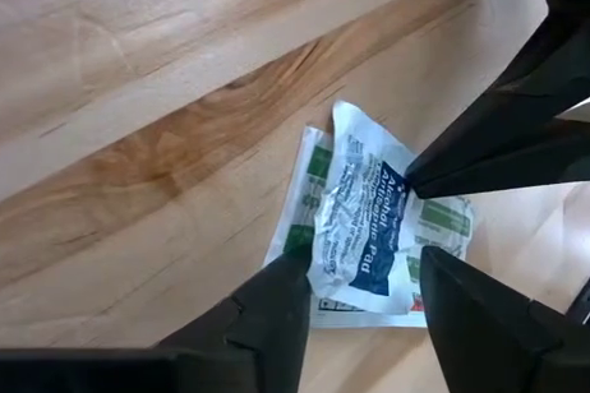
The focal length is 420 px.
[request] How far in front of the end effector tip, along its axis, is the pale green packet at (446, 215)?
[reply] 1.4 in
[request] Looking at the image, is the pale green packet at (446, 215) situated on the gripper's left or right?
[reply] right
